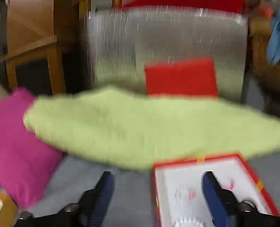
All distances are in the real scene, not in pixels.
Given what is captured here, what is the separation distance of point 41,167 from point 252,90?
1261mm

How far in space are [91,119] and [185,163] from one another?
30.8 centimetres

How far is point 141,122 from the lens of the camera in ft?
1.790

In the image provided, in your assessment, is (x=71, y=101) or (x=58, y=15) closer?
(x=71, y=101)

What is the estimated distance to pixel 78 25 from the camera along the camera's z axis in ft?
3.037

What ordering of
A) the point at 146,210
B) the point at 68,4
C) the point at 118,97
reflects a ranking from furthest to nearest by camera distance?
1. the point at 68,4
2. the point at 118,97
3. the point at 146,210

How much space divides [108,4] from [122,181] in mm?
1053

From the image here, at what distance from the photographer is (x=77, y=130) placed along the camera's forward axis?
1.477 ft

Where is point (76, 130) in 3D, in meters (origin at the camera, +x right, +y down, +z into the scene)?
(-0.180, 0.043, 0.449)

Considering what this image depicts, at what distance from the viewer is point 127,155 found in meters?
0.449

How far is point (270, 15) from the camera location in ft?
1.698

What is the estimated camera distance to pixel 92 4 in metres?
0.949

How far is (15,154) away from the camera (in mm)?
391

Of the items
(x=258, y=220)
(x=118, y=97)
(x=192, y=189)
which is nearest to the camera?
(x=258, y=220)

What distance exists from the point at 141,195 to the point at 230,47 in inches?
37.04

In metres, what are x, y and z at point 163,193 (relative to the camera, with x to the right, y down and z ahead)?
(0.055, 0.195, 0.380)

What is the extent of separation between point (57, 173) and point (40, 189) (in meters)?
0.081

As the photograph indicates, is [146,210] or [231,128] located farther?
[231,128]

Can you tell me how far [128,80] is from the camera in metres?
1.030

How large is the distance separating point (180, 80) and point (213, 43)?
322 mm

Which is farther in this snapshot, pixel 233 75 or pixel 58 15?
pixel 233 75

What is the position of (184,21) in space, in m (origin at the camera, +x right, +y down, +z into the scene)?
(0.239, -0.541, 0.853)

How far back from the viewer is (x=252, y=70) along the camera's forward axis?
0.861m
